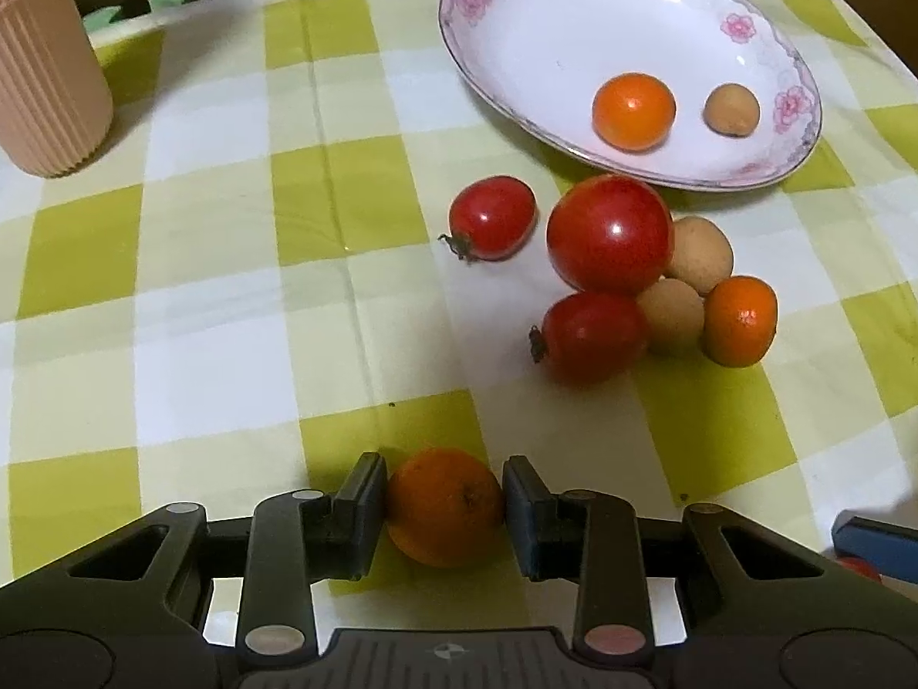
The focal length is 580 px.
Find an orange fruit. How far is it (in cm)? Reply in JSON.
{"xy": [444, 508], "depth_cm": 13.1}
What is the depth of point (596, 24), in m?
0.254
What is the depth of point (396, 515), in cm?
13.5
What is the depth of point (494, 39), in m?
0.237
